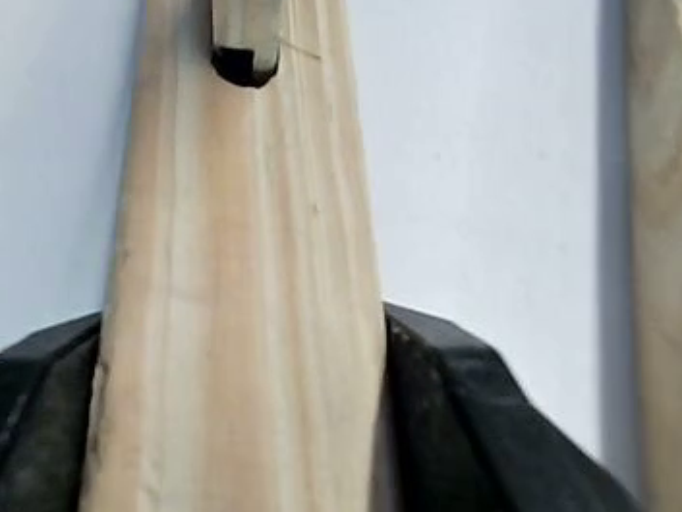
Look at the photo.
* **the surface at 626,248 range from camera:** 12.7 cm
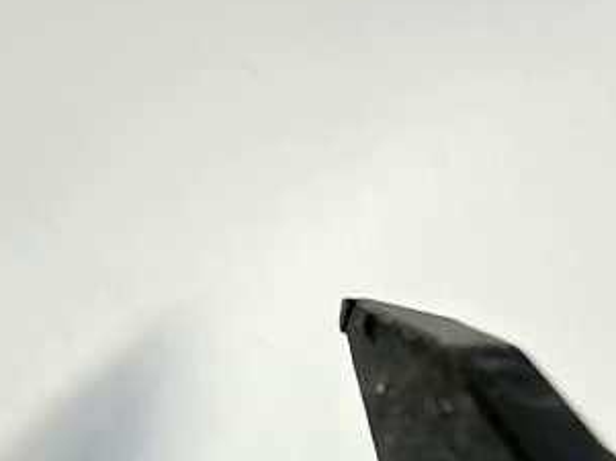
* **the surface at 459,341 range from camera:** 7.9 cm
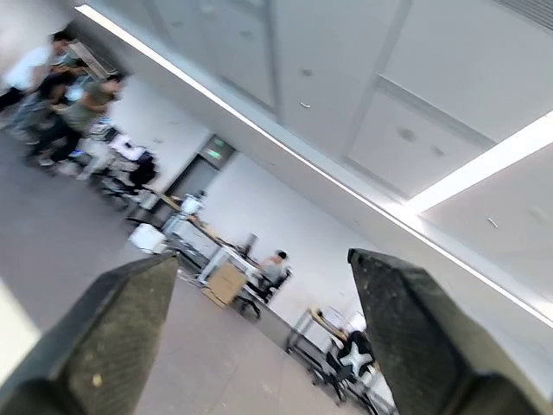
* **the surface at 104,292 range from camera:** 6.3 cm
